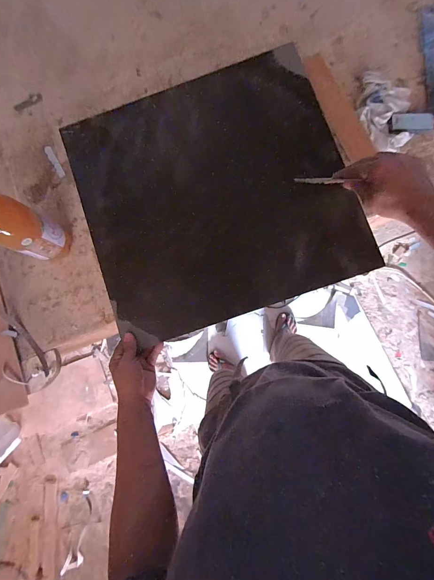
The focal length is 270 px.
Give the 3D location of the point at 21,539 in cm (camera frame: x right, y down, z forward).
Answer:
(-87.8, 112.0, 122.7)

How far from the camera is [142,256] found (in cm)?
57.1

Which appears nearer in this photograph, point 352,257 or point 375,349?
point 352,257

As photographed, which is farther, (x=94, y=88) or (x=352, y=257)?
(x=94, y=88)

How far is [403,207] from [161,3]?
2.371 ft

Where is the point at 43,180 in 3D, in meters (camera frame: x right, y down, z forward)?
(-0.401, -0.252, 0.631)

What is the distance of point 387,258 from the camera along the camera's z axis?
133.5cm

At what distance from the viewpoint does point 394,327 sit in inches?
51.04

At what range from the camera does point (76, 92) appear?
656 mm

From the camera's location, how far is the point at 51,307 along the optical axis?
2.021 feet

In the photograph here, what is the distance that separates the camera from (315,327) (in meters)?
1.303

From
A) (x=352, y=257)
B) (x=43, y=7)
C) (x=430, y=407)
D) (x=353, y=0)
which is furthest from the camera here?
(x=430, y=407)

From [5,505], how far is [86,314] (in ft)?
4.328

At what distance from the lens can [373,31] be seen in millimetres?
616

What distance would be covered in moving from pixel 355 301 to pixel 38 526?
1786 millimetres

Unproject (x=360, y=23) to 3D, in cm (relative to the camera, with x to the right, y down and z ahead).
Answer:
(32.5, -60.4, 61.8)

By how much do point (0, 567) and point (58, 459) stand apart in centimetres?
50.5

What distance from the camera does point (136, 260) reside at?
570 millimetres

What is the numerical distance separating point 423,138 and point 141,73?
25.57 inches

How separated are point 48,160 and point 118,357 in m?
0.488

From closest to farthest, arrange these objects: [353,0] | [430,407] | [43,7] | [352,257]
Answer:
1. [352,257]
2. [353,0]
3. [43,7]
4. [430,407]

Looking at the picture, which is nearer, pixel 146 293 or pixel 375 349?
pixel 146 293

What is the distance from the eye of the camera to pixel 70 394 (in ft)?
4.347
